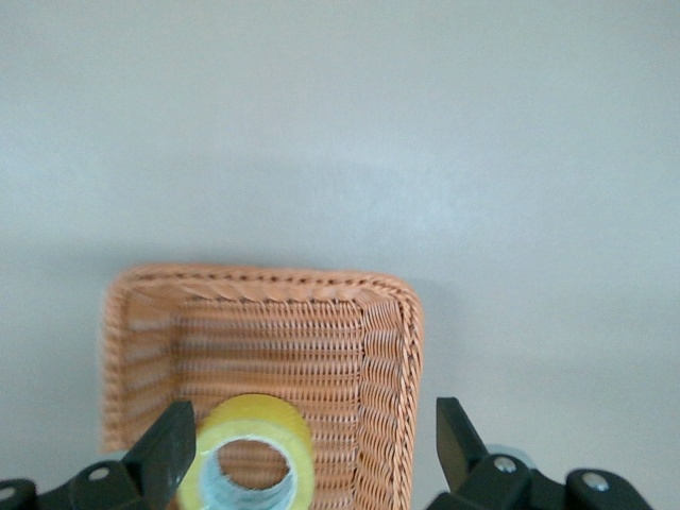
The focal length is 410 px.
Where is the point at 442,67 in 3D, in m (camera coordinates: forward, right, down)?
(0.363, 0.089, -0.168)

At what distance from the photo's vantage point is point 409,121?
36.5 centimetres

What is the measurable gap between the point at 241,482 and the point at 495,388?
9.76 inches

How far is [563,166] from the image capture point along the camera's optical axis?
0.373 m

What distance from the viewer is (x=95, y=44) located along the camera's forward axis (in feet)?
1.144

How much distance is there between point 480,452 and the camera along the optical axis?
11.3 cm

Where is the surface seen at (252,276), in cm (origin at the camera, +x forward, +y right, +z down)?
(30.7, -6.7, 1.5)

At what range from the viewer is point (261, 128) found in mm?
359

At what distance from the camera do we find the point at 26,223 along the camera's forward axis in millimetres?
354

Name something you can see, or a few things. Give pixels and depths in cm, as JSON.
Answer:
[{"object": "tape", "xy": [250, 458], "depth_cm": 36.5}, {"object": "basket wall", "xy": [388, 362], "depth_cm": 33.1}]

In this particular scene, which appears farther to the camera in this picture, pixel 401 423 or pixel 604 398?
pixel 604 398

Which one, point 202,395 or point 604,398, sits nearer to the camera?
point 202,395

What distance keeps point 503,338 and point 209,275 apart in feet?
0.873

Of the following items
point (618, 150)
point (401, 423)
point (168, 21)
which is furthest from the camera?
point (618, 150)

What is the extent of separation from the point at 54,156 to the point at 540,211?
433 mm

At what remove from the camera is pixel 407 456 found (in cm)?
31.7

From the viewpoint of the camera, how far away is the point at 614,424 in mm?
390

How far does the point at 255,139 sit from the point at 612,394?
1.341 feet
